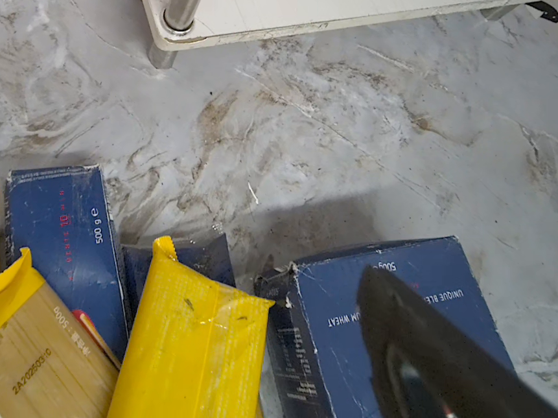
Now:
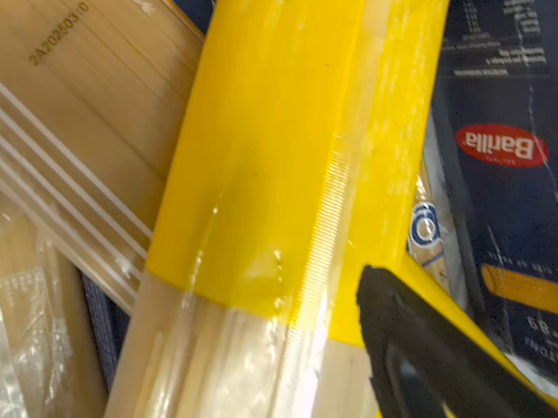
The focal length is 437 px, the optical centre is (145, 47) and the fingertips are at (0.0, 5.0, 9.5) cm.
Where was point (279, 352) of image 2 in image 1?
out of view
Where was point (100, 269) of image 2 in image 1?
out of view
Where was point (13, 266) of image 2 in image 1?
out of view
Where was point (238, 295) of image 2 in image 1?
out of view
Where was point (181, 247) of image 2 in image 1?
out of view
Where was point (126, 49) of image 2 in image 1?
[71, 381]
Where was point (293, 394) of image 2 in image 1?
out of view
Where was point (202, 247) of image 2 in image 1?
out of view
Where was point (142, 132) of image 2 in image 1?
out of view
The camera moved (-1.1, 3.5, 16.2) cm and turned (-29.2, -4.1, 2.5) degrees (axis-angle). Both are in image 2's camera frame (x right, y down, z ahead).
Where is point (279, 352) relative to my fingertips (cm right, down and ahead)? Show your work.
Same point in image 1: out of view, so can't triangulate
Depth ~ 13.2 cm
Right of the camera ~ 4.1 cm
Down from the camera ~ 8.6 cm
From the fingertips = (right, down, depth) - fingertips = (4.1, 8.6, 13.2) - (0.0, 5.0, 9.5) = (4.1, 3.6, 3.7) cm
Between the fingers? no
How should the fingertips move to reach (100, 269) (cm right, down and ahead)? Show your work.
Same point in image 1: out of view, so can't triangulate
Depth ~ 14.4 cm
Right of the camera ~ -1.5 cm
Down from the camera ~ 6.8 cm
From the fingertips = (right, down, depth) - fingertips = (-1.5, 6.8, 14.4) - (0.0, 5.0, 9.5) = (-1.5, 1.8, 4.9) cm
Between the fingers? no
